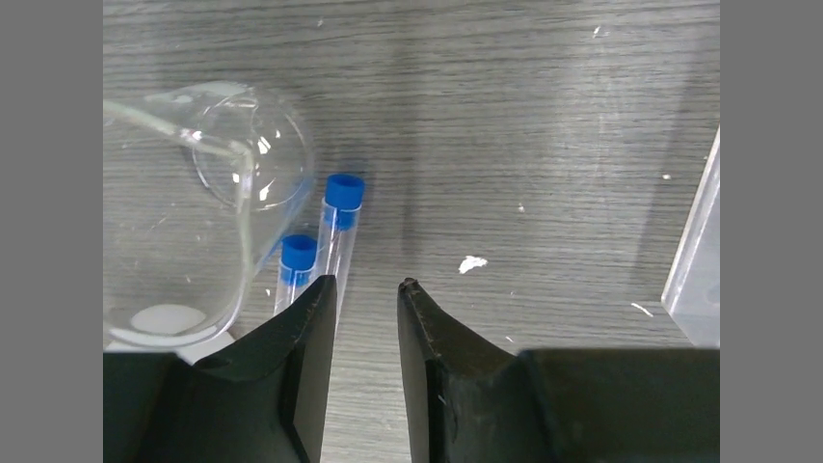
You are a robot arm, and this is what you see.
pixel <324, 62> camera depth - 13.0 cm.
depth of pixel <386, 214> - 15.0 cm.
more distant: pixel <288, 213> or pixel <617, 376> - Pixel <288, 213>.
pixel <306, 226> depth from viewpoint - 15.3 cm.
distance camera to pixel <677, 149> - 13.6 cm.
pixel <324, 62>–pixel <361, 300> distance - 8.9 cm.
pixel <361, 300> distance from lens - 16.6 cm.
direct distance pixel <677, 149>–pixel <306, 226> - 12.4 cm.
